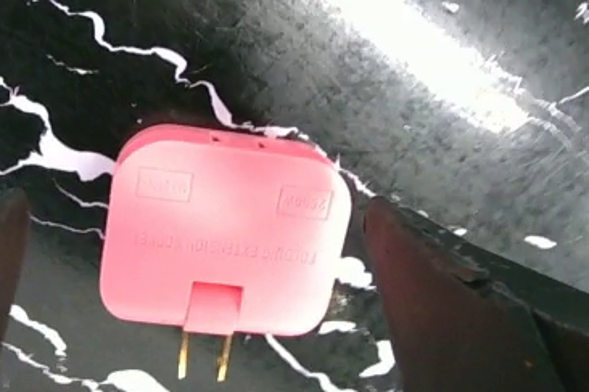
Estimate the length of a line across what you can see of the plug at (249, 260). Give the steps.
True size ≈ 6.3 cm
Endpoints: (105, 240), (334, 273)
Size in the image = √((334 - 105)² + (273 - 240)²) = 231 px
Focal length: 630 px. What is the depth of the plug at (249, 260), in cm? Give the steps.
Distance from the camera = focal length · true size / size in the image = 630 · 6.3 / 231 = 17.2 cm
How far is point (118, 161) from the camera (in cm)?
16.6
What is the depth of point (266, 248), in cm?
17.0
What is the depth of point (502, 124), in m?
0.184
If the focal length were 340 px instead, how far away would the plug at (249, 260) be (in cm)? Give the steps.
Distance from the camera = focal length · true size / size in the image = 340 · 6.3 / 231 = 9.3 cm
